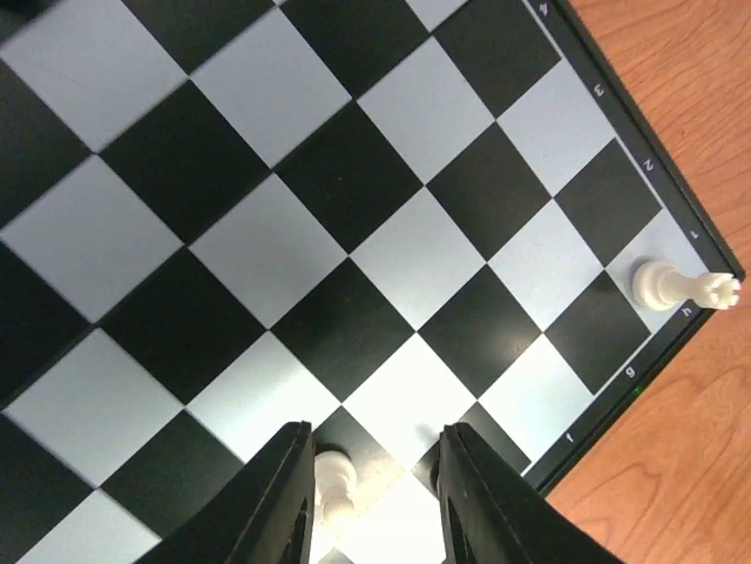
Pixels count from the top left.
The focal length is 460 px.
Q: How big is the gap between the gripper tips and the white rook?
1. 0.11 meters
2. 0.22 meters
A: 1. 0.11 meters
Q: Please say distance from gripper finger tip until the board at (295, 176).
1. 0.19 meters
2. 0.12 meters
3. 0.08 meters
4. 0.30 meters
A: 3. 0.08 meters
